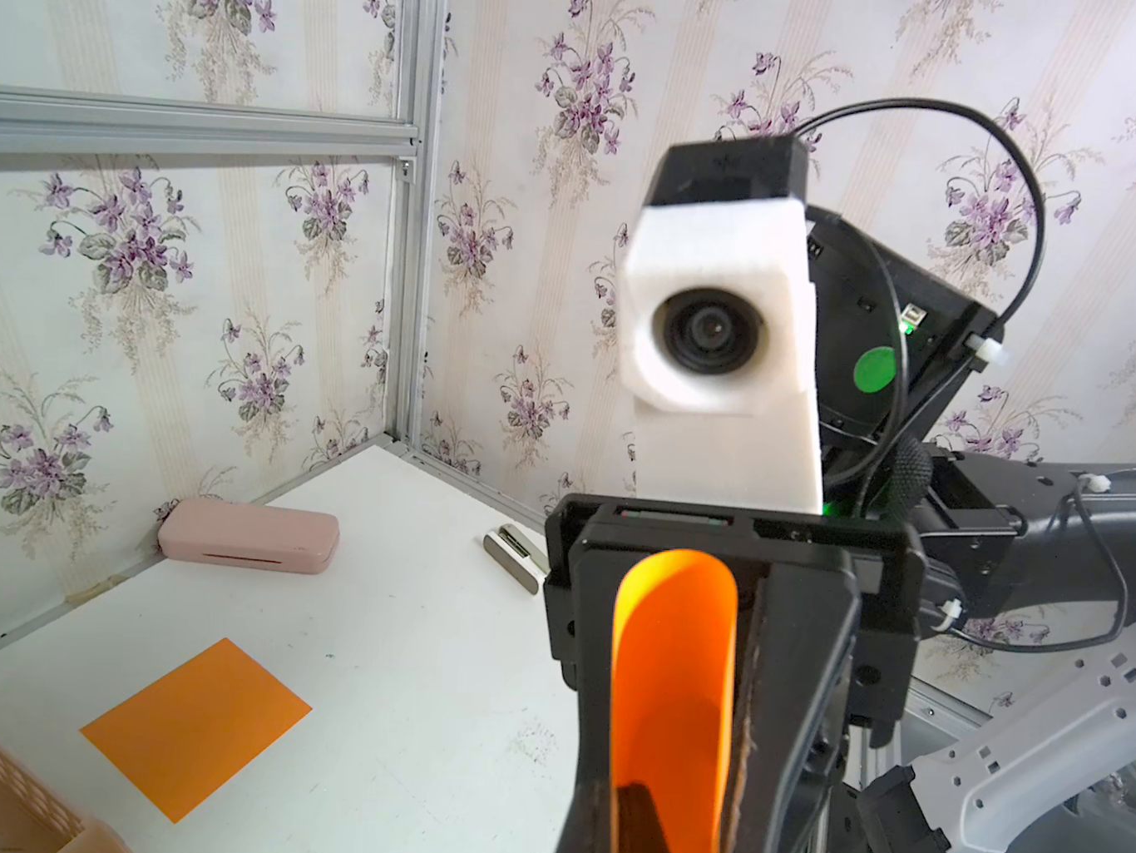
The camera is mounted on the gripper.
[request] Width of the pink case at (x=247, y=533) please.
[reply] approximately 71 millimetres
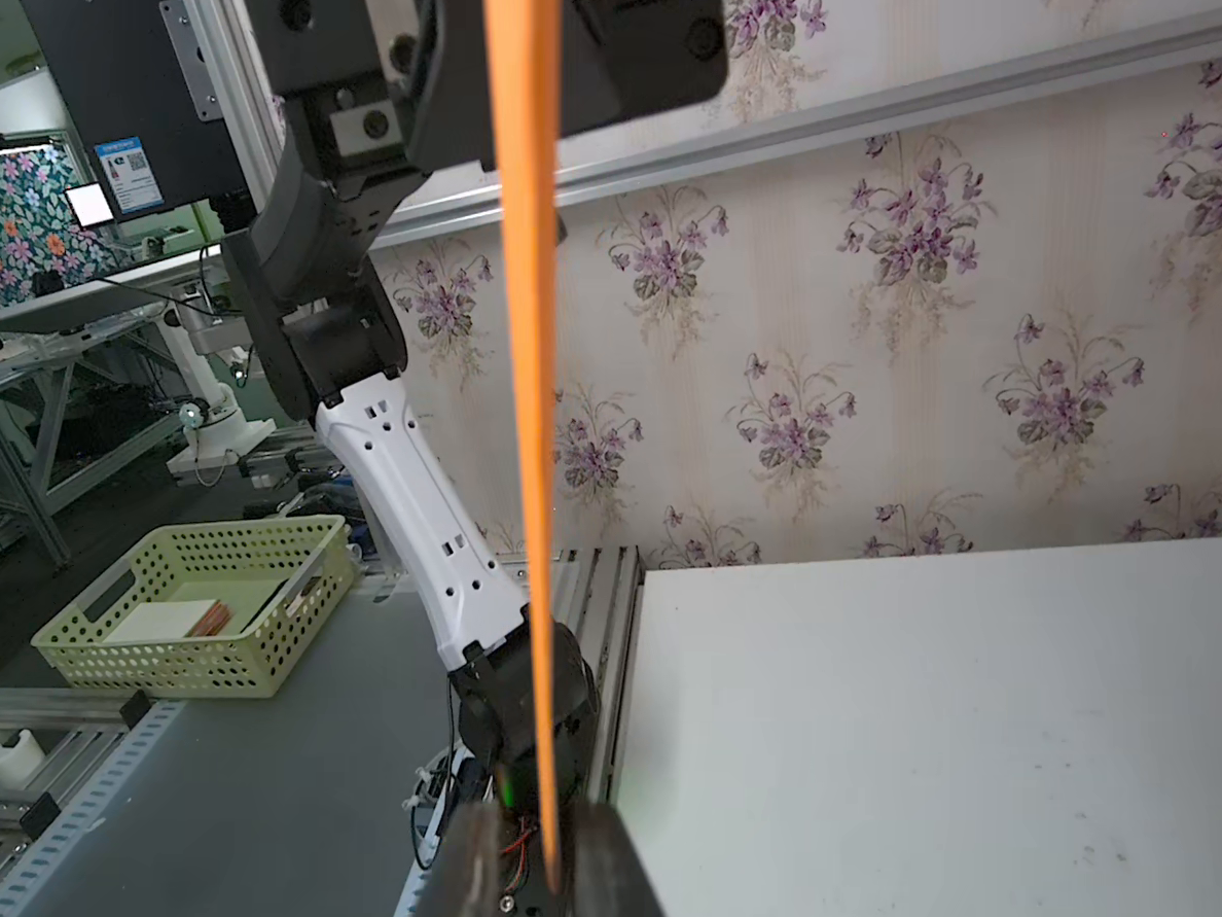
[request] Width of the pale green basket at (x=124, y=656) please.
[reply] approximately 321 millimetres
